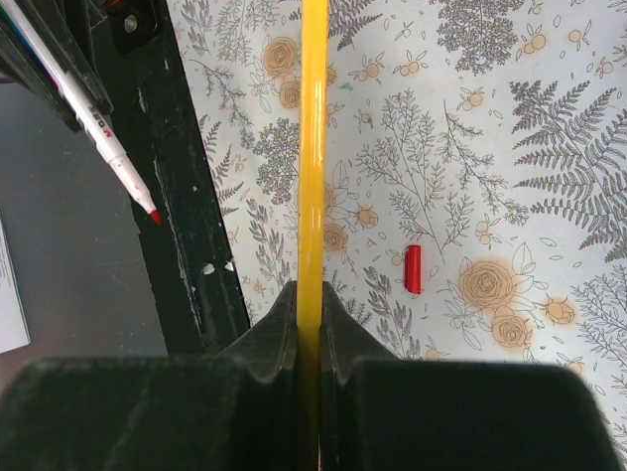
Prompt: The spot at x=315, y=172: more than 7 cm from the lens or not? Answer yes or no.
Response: Yes.

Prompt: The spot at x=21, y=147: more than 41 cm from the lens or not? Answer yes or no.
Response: Yes.

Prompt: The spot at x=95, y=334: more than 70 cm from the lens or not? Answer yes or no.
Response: No.

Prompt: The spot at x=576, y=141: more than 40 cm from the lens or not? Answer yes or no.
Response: No.

